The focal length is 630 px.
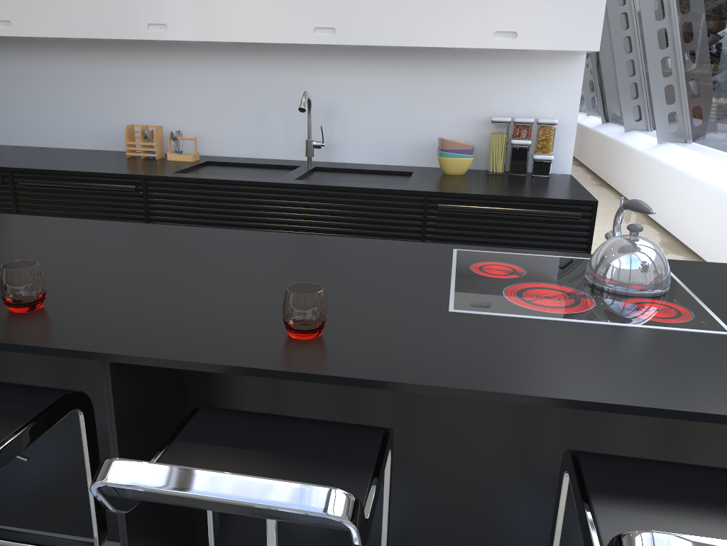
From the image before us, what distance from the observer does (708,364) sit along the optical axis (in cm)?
126

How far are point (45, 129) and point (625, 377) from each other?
159 inches

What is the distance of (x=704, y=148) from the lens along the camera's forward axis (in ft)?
21.1

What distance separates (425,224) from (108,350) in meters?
2.02

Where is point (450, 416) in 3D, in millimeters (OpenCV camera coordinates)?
(210, 345, 1517)

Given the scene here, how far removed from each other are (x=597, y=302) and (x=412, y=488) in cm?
66

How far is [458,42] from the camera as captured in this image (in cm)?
323

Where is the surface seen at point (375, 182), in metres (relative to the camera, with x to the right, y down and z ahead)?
(0.06, -0.48, 3.31)

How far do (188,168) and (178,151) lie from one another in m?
0.36

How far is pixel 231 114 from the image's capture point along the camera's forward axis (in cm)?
387

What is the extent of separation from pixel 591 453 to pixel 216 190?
2448mm

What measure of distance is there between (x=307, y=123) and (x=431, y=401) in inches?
95.9

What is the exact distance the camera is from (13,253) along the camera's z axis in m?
1.84

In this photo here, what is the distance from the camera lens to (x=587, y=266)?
1.77 meters

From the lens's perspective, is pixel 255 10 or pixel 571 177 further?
pixel 571 177

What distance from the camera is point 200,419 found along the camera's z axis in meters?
1.22

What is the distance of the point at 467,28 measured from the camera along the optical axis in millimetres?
3203

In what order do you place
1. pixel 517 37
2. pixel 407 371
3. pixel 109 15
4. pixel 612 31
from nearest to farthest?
pixel 407 371, pixel 517 37, pixel 109 15, pixel 612 31

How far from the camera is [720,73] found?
5714 millimetres

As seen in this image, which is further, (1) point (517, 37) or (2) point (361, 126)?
(2) point (361, 126)

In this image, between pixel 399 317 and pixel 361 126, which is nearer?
pixel 399 317

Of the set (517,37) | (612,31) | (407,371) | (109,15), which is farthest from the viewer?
(612,31)

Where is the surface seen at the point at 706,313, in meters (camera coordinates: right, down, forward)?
(0.83, 0.10, 1.53)
